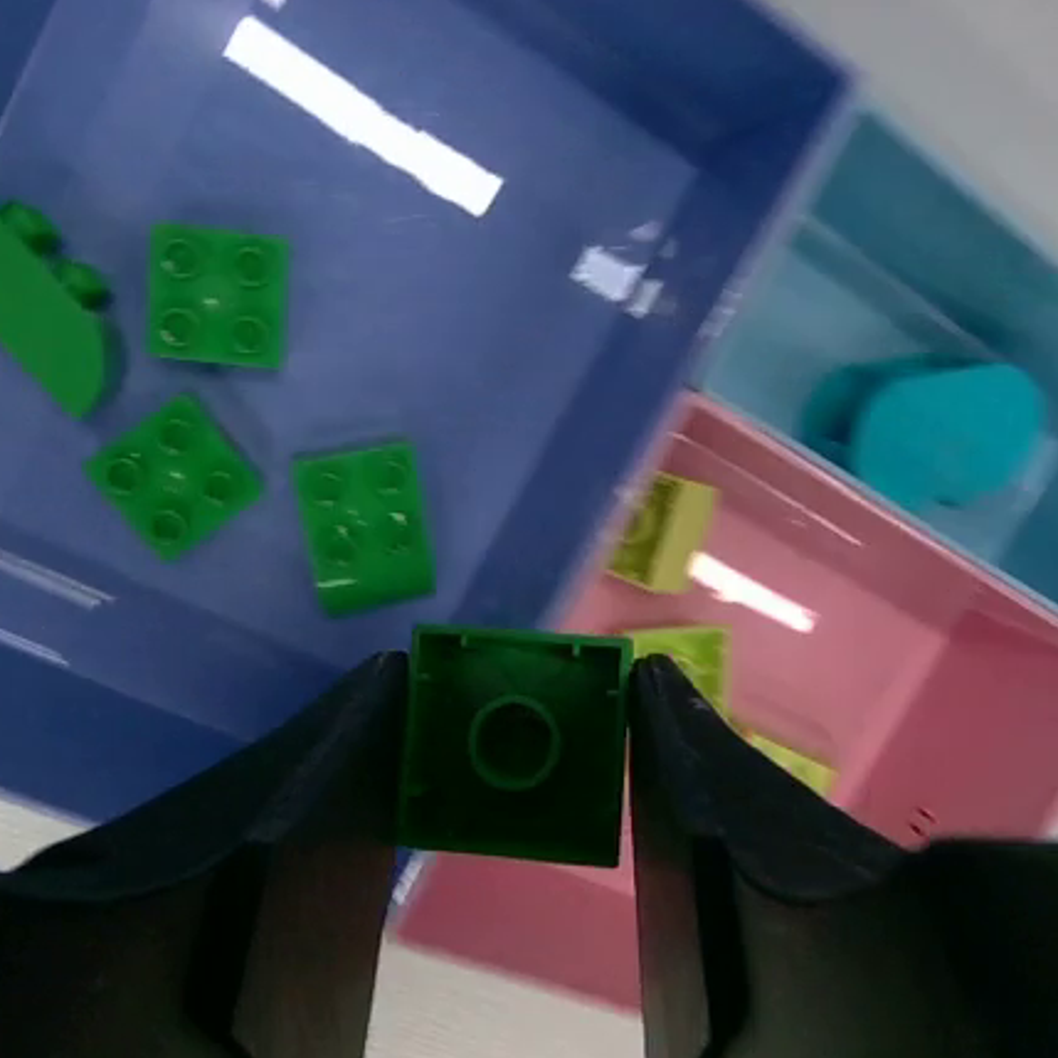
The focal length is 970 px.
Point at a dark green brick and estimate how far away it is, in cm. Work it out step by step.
Position in the image: (519, 743)
Edges: (505, 857), (522, 631)
Size in pixels = √((522 - 505)² + (857 - 631)²) = 227 px
Real size ≈ 3.1 cm
Depth = focal length · real size / size in pixels = 970 · 3.1 / 227 = 13.2 cm
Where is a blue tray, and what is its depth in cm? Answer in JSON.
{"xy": [509, 329], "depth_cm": 27.0}
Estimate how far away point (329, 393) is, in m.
0.262
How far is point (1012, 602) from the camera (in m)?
0.262
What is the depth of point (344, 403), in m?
0.264
